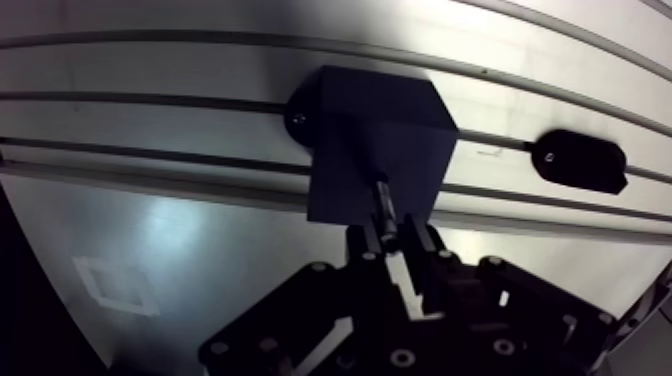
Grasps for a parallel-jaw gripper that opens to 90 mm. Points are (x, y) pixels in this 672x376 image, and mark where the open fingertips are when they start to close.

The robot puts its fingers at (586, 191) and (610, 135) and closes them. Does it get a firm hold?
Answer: Yes

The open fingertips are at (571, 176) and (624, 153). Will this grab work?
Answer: No

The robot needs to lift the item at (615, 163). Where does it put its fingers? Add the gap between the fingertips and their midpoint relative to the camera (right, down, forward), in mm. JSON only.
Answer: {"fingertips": [[583, 199], [622, 126]], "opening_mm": 79, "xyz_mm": [244, -23, 266]}

